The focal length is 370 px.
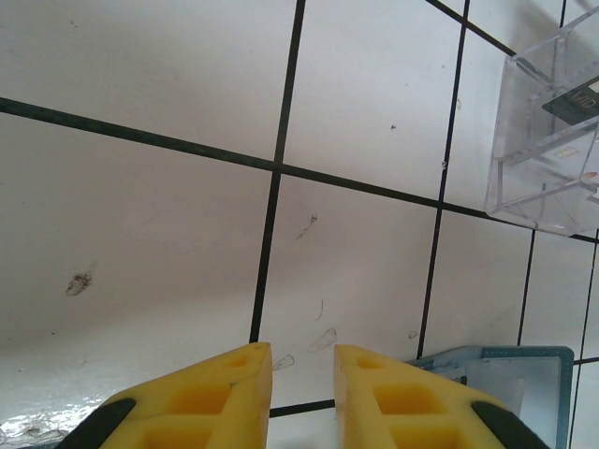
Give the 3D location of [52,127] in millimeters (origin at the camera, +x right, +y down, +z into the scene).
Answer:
(-72, -29, 108)

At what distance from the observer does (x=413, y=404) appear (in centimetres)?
7.1

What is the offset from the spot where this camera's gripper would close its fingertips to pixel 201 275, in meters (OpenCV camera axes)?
(-0.036, -0.017, 0.040)

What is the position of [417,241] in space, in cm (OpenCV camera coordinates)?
(6.2, 0.8, 19.1)

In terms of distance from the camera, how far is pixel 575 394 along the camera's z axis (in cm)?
30.0

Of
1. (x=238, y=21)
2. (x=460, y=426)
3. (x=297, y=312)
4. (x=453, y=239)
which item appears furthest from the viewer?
(x=453, y=239)

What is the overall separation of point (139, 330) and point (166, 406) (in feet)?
0.224

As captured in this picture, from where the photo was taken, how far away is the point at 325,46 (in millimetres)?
154

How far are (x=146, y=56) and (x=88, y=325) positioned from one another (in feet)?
0.290

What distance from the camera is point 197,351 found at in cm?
13.5

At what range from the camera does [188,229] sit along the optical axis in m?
0.130

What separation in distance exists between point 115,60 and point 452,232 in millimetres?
178

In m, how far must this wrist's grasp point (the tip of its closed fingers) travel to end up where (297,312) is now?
0.062

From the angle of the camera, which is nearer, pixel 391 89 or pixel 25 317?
pixel 25 317

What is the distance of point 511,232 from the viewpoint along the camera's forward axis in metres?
0.236

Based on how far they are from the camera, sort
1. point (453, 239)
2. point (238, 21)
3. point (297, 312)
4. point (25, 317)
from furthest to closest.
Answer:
point (453, 239)
point (297, 312)
point (238, 21)
point (25, 317)

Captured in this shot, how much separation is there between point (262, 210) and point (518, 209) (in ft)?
0.533

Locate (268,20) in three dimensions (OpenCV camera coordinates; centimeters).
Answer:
(-1.1, -7.9, 14.0)

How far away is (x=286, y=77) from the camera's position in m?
0.146

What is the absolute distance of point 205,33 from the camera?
5.06 inches

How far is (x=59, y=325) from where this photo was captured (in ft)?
0.367

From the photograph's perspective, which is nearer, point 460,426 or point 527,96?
point 460,426

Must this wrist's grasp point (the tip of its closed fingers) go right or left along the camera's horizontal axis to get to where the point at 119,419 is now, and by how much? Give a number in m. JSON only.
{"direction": "left", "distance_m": 0.030}

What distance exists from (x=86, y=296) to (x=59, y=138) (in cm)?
4.9

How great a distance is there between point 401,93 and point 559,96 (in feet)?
0.314

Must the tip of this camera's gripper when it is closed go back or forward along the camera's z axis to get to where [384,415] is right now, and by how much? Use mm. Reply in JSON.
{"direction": "back", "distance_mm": 35}

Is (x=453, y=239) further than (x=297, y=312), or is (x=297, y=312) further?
(x=453, y=239)
